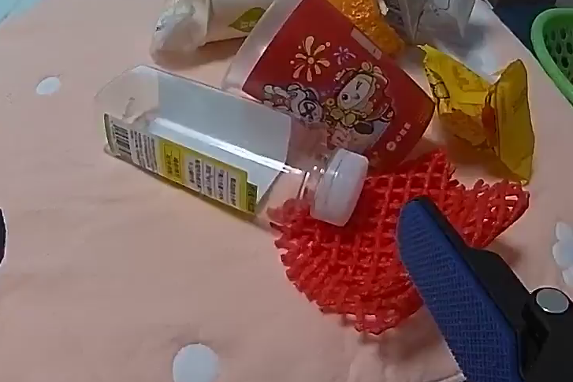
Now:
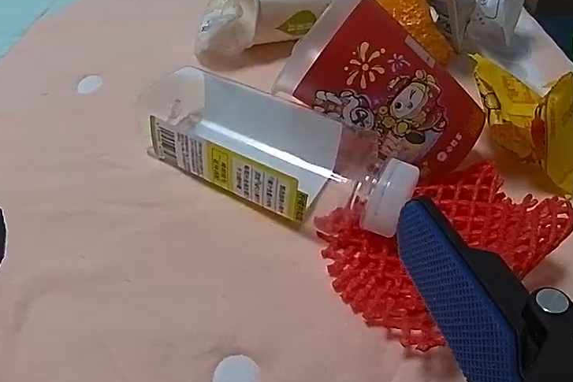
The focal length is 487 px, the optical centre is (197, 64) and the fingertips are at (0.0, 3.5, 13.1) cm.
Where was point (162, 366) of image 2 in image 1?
[129, 359]
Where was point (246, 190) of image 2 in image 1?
[198, 183]
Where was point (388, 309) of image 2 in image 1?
[342, 295]
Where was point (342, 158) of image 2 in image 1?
[293, 150]
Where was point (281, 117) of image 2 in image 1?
[233, 112]
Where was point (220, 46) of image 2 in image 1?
[175, 45]
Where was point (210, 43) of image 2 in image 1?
[165, 42]
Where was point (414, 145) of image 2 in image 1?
[363, 135]
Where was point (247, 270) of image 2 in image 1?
[204, 262]
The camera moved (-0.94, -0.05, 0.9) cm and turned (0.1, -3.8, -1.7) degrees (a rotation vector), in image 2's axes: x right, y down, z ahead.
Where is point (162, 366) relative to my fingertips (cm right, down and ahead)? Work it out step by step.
Match in image 1: (129, 359)
Lens distortion: too large to triangulate
Depth: about 19.7 cm
Right of the camera: about -1.6 cm
Down from the camera: about 14.2 cm
From the fingertips = (right, down, depth) - fingertips = (-1.6, 14.2, 19.7) - (0.0, 3.5, 13.1) = (-1.6, 10.7, 6.6) cm
If I closed now, would that point be between the fingertips? no
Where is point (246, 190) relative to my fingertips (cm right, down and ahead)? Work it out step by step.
Match in image 1: (198, 183)
Lens distortion: too large to triangulate
Depth: about 26.3 cm
Right of the camera: about 2.7 cm
Down from the camera: about 7.0 cm
From the fingertips = (right, down, depth) - fingertips = (2.7, 7.0, 26.3) - (0.0, 3.5, 13.1) = (2.7, 3.5, 13.2) cm
If I closed now, would that point be between the fingertips? no
